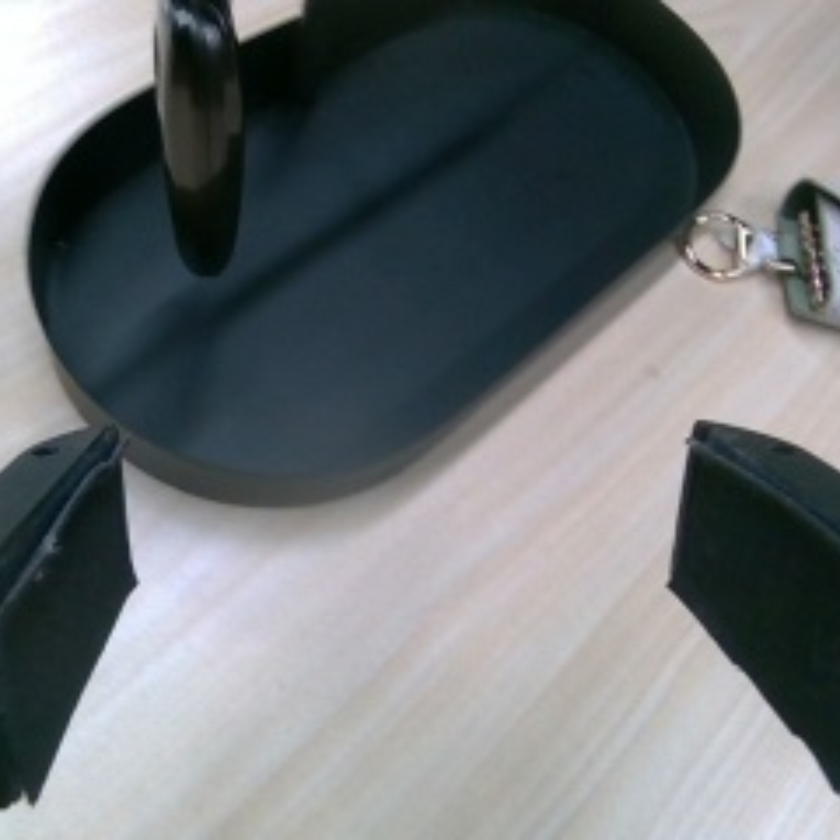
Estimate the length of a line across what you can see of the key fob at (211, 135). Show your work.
Real size ~ 1.9 cm
Edge pixels: (161, 139), (241, 134)
Size in the image = sqrt((241 - 161)**2 + (139 - 134)**2) = 80 px
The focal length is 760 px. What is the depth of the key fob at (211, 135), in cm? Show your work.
Depth = focal length * real size / size in the image = 760 * 1.9 / 80 = 18.1 cm
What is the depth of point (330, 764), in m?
0.204
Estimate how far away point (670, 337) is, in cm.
28.3
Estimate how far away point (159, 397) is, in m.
0.240
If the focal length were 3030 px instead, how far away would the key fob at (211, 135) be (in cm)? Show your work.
Depth = focal length * real size / size in the image = 3030 * 1.9 / 80 = 72.0 cm
